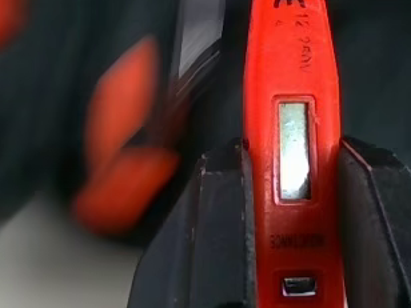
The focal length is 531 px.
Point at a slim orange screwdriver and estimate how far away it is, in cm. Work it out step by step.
Position in the image: (282, 59)
Edges: (242, 110), (340, 107)
Apparent size = sqrt((340 - 242)^2 + (110 - 107)^2) = 98 px
Physical size: about 1.7 cm
Depth = focal length * physical size / apparent size = 531 * 1.7 / 98 = 9.2 cm
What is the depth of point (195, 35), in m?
0.162
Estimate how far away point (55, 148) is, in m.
0.150
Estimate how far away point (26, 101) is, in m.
0.150
